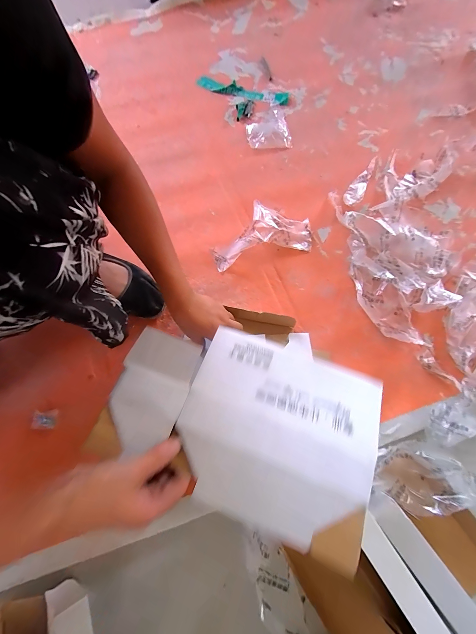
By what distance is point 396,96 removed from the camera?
743 millimetres

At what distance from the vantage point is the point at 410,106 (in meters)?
0.742

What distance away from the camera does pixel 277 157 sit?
2.134 feet

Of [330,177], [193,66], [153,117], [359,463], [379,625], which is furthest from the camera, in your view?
[193,66]

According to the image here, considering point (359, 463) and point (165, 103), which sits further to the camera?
point (165, 103)

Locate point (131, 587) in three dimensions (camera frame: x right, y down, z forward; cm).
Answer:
(-16.5, 41.9, 40.4)

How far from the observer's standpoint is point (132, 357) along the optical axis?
0.309 m

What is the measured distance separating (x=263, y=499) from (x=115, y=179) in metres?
0.423

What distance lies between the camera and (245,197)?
625 millimetres

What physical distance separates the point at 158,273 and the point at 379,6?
1.194 meters

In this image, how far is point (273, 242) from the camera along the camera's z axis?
0.564 m

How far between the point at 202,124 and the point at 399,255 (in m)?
0.590

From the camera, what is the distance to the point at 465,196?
0.632 metres

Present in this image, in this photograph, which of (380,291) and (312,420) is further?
(380,291)

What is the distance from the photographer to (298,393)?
1.024 feet

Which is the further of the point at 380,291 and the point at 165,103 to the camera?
the point at 165,103

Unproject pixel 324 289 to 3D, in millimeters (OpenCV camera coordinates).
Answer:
(184, -59, 556)

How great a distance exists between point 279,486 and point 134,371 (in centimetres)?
20.2

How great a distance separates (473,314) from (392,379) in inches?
7.92

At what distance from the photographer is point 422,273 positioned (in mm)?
551

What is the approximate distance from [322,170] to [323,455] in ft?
2.044

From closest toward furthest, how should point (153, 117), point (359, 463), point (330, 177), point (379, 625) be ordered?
point (359, 463) → point (379, 625) → point (330, 177) → point (153, 117)

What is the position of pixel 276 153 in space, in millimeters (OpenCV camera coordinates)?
(96, -410, 655)
